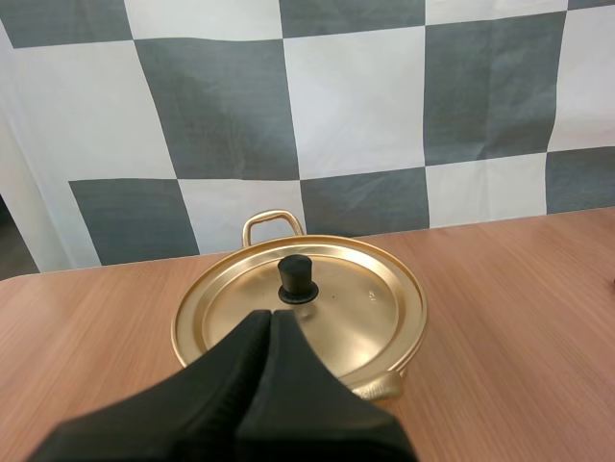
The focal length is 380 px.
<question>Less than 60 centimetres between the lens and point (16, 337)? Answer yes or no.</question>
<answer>yes</answer>
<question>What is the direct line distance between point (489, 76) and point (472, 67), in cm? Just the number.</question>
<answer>2.4</answer>
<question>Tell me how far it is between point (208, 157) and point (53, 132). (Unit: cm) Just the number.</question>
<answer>19.5</answer>
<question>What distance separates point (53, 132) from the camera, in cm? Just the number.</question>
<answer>45.6</answer>
